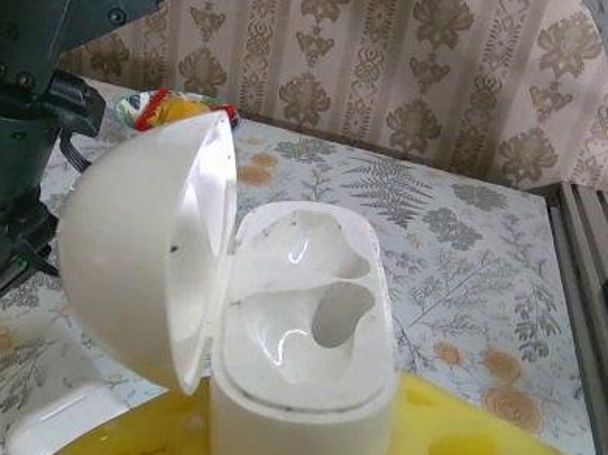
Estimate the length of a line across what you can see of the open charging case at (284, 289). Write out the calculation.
Physical size ≈ 3.5 cm
Opposite edges: (167, 387), (367, 222)
Size in the image = √((367 - 167)² + (387 - 222)²) = 259 px
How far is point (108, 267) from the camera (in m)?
0.067
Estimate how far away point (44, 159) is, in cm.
27.2
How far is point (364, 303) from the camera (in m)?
0.073
